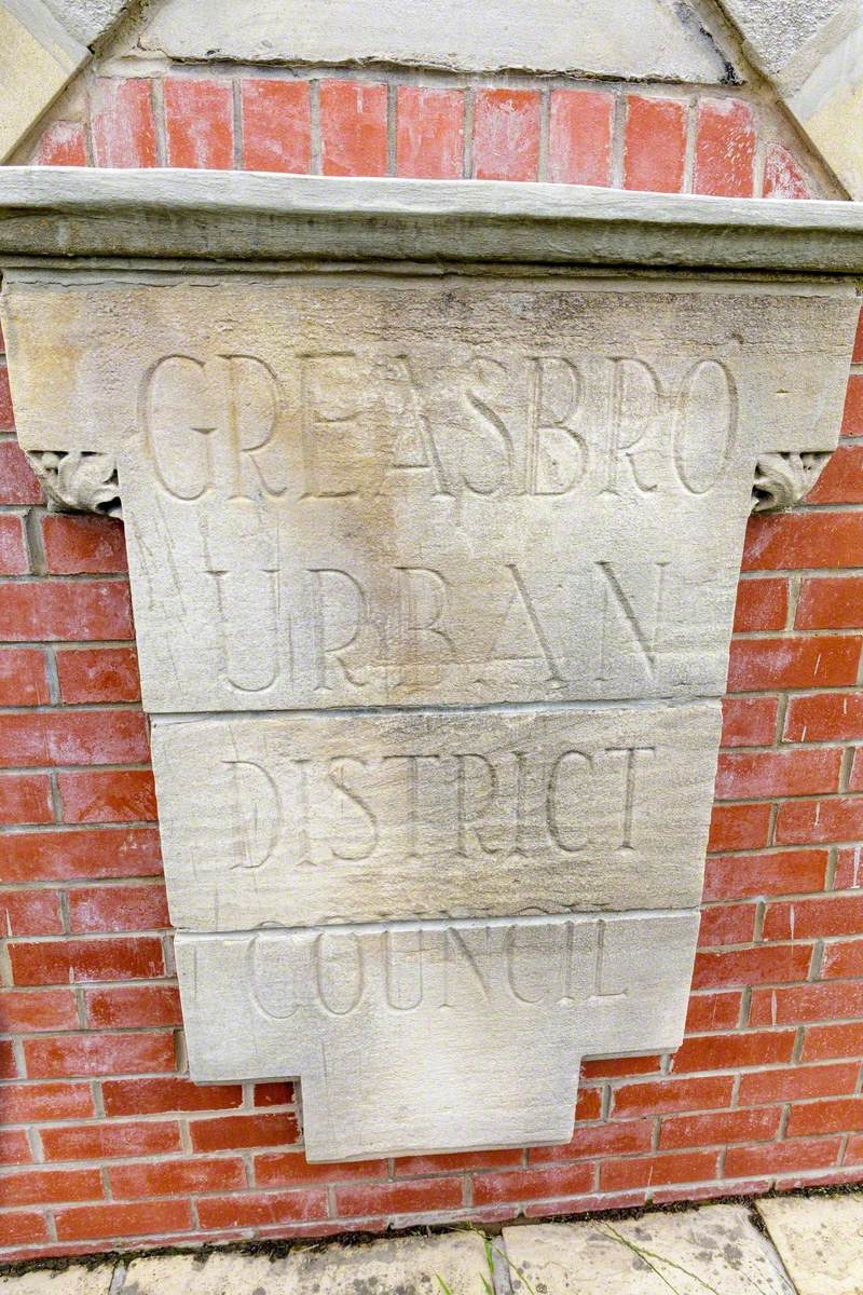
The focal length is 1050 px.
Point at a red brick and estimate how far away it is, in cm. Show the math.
Location: (85, 959)
Opposite edges: (11, 964), (161, 956)
Size in the image = sqrt((161 - 11)^2 + (964 - 956)^2) = 150 px
Real size ≈ 21.3 cm
Distance = focal length * real size / size in the image = 1050 * 21.3 / 150 = 149.1 cm
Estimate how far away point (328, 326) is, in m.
1.176
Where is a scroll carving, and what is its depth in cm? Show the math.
Location: (78, 481)
Opposite edges: (27, 458), (119, 498)
Size in the image = sqrt((119 - 27)^2 + (498 - 458)^2) = 100 px
Real size ≈ 11.5 cm
Distance = focal length * real size / size in the image = 1050 * 11.5 / 100 = 120.8 cm
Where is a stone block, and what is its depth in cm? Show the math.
Location: (433, 815)
Opposite edges: (161, 827), (712, 803)
Size in the image = sqrt((712 - 161)^2 + (827 - 803)^2) = 552 px
Real size ≈ 72.1 cm
Distance = focal length * real size / size in the image = 1050 * 72.1 / 552 = 137.1 cm
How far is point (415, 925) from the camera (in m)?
1.424
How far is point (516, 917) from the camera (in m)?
1.437
